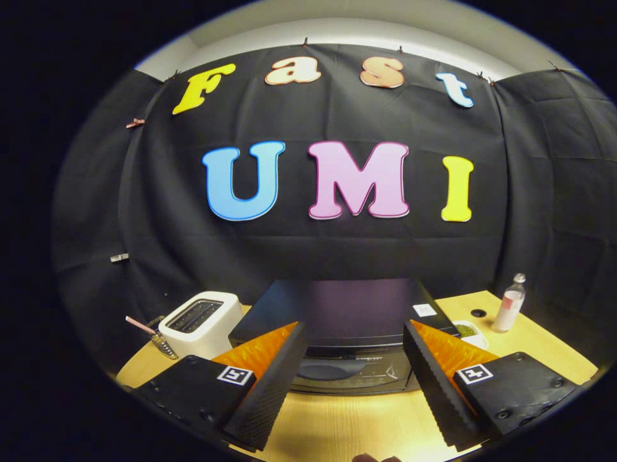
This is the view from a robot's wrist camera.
> Estimate the extra distance from the camera to the white slot toaster at (202, 321) compared with the black toaster oven at (348, 321). (Unit: m)
Around 0.052 meters deeper.
> Is the camera closer to the spot at (342, 171) than to the spot at (402, 388)? True or false?
false
> I need the actual distance from the black toaster oven at (348, 321) to the white slot toaster at (202, 321), not the on-screen one. (Unit: m)
approx 0.275 meters
> The spot at (308, 111) — depth (m)?
0.676 meters, roughly.
> The spot at (196, 346) or the spot at (330, 117), which one's closer?
The spot at (196, 346) is the nearer one.
> Work out which of the spot at (392, 188) and the spot at (393, 362) is closer to the camera.
Going with the spot at (393, 362).
